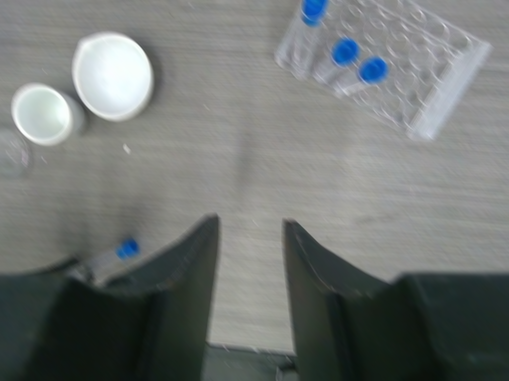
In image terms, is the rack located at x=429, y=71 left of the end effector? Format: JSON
{"answer": false}
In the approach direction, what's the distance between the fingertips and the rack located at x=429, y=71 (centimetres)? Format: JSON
{"answer_cm": 15.3}
